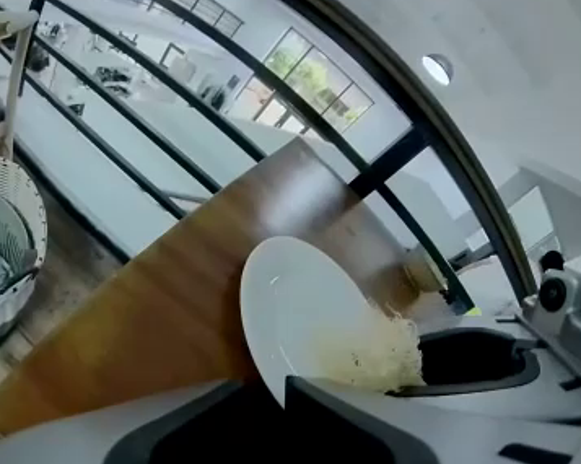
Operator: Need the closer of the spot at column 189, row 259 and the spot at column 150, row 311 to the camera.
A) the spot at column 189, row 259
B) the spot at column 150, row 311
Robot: B
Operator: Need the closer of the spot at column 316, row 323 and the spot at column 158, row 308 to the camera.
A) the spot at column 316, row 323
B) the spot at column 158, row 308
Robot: B
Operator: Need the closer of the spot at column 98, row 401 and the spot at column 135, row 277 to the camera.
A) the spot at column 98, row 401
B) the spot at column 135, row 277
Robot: A
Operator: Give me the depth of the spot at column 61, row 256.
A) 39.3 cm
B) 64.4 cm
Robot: B
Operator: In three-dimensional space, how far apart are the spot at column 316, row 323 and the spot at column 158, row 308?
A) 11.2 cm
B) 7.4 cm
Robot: A
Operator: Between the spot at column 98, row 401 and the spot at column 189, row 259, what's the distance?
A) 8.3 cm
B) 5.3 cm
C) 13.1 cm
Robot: A
